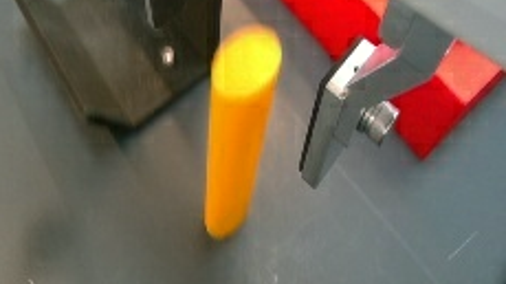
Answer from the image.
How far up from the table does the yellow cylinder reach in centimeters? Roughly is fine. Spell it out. Ten centimetres.
